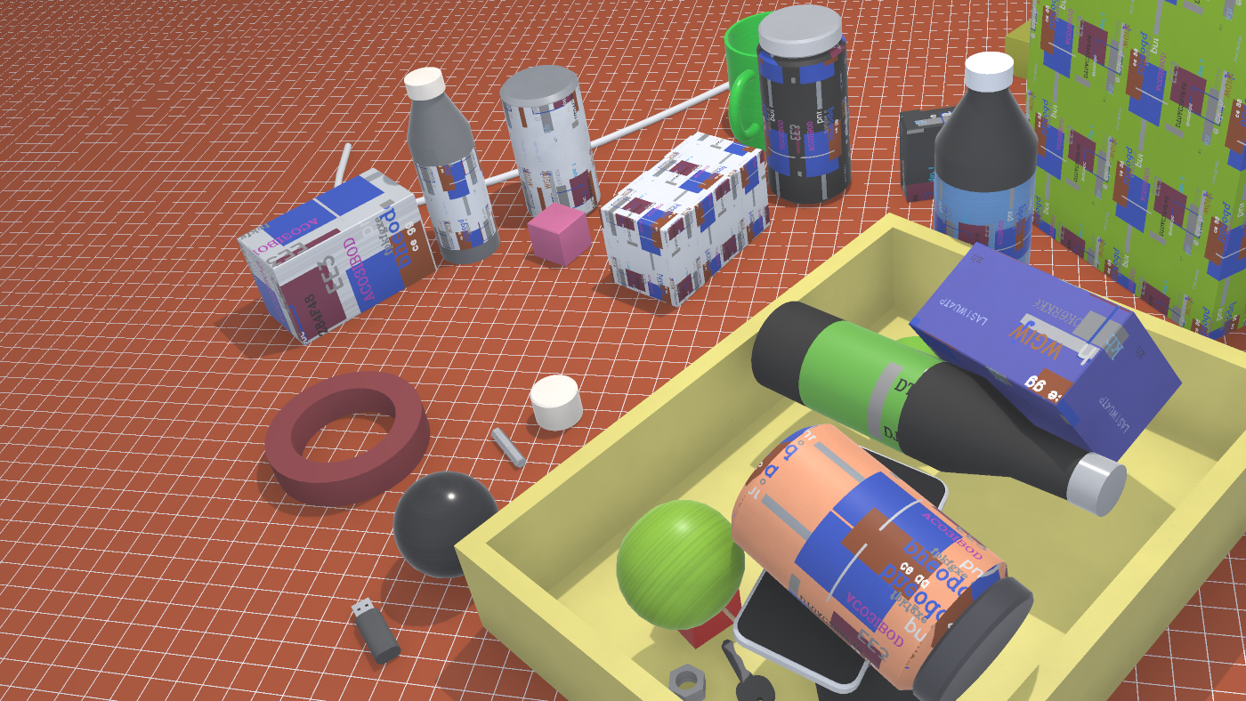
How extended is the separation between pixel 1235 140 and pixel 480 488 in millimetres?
507

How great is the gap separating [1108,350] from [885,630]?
20.0 cm

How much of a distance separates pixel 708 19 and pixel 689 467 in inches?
26.78

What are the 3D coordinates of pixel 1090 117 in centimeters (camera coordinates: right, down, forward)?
(32.6, -16.2, 86.2)

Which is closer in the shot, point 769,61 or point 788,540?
point 788,540

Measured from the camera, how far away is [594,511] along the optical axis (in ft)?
2.50

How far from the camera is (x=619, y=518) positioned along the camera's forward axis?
2.573ft

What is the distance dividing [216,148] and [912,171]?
2.346 feet

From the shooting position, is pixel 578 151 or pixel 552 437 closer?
pixel 552 437

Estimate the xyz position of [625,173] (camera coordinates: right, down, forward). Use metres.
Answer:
(0.002, -0.160, 1.123)

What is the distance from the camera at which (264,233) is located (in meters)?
0.99

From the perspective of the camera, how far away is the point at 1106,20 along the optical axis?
31.89 inches

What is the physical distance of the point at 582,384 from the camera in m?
0.91

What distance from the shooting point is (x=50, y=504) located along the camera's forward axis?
898mm

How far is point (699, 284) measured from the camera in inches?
38.36

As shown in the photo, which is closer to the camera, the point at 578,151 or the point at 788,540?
the point at 788,540

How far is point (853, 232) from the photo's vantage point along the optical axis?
1002mm
